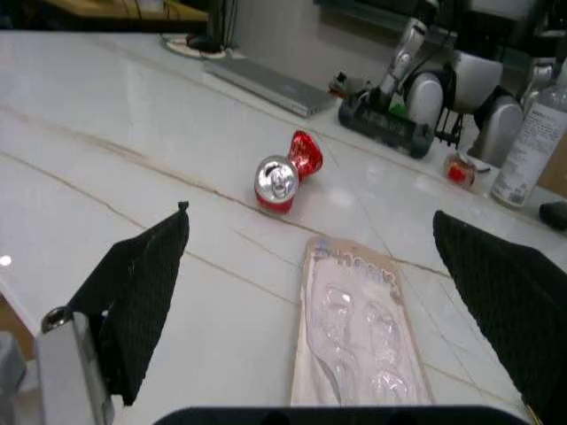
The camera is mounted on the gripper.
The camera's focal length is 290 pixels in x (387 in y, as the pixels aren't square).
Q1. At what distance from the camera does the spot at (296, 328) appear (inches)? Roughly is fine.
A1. ~10 inches.

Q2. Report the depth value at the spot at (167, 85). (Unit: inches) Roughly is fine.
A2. ~24 inches.

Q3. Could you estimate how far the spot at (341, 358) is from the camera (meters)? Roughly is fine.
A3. ~0.23 meters.

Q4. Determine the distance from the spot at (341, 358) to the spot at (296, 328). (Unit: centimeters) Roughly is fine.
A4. ~4 centimeters.

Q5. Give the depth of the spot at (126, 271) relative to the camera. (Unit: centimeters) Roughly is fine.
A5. ~8 centimeters.

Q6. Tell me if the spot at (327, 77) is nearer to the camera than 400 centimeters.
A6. Yes.

